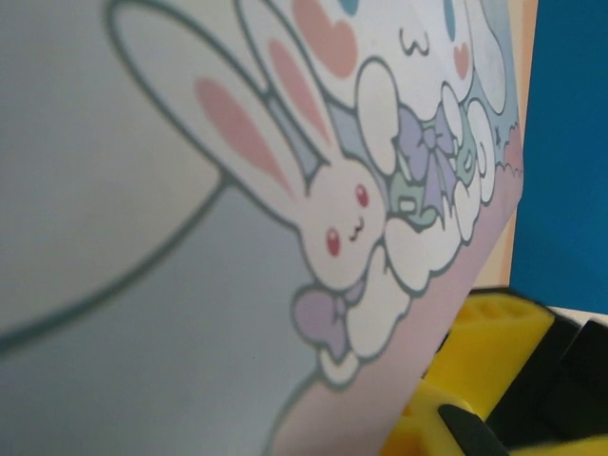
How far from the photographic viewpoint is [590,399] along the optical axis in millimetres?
136

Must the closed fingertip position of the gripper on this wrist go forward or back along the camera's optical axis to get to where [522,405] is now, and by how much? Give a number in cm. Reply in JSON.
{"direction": "forward", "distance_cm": 5.7}

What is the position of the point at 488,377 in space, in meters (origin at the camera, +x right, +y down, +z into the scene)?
(0.068, 0.056, 0.138)

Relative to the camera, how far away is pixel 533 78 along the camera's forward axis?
0.488 metres

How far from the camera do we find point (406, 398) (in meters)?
0.064

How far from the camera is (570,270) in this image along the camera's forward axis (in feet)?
1.709

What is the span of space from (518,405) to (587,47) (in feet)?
1.639

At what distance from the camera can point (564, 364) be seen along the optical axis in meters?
0.146

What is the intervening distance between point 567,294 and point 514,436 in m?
0.474

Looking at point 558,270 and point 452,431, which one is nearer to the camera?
point 452,431

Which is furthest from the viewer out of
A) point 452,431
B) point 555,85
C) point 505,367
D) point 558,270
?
point 558,270

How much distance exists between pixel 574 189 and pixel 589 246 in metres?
0.082

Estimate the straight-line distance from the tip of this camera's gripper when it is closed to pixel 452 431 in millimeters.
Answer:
43

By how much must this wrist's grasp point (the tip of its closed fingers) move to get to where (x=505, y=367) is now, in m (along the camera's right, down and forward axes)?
(0.073, 0.018, 0.045)

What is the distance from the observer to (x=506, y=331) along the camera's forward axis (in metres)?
0.131

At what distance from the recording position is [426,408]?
6.2 cm

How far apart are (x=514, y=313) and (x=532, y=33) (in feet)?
1.612

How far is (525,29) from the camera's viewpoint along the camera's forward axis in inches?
18.89

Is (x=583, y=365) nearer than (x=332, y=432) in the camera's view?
No

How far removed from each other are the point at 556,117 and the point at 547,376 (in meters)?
0.460

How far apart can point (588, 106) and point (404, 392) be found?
21.99 inches

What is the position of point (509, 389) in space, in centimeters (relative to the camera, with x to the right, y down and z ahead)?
(8.0, 6.4, 14.5)

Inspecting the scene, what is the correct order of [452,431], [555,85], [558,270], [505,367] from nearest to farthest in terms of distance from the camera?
[452,431] → [505,367] → [555,85] → [558,270]

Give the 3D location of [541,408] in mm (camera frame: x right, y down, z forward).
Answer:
(97, 75, 151)

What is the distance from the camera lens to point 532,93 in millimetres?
492

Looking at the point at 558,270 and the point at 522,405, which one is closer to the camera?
the point at 522,405

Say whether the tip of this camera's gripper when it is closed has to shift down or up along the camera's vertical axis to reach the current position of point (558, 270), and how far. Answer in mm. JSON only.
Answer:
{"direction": "down", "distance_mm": 29}
